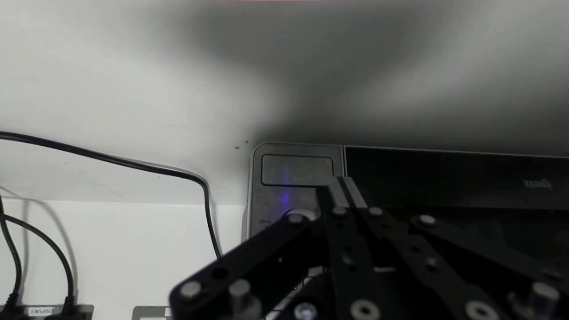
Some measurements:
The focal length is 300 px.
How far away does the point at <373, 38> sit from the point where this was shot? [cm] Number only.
16.9
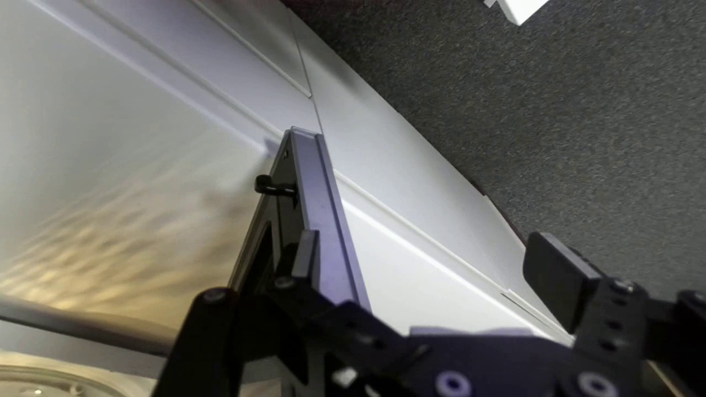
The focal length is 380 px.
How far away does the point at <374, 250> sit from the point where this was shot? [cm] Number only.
43.4
